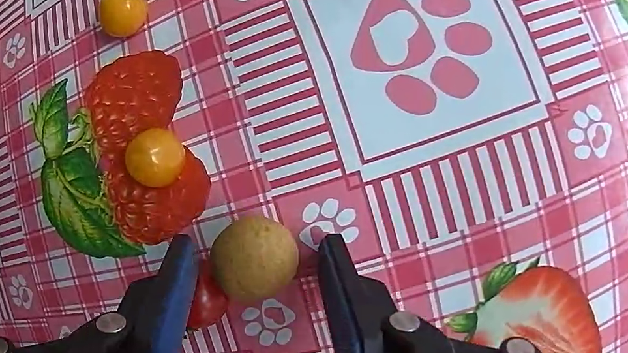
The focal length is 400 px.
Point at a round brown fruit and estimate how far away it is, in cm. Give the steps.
Location: (254, 267)
Opposite edges: (218, 284), (290, 232)
Apparent size = √((290 − 218)² + (284 − 232)²) = 89 px
Physical size ≈ 2.7 cm
Depth = focal length × physical size ÷ apparent size = 400 × 2.7 ÷ 89 = 12.1 cm
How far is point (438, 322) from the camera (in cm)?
11.5
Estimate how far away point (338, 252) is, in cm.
10.8
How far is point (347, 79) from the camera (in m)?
0.130
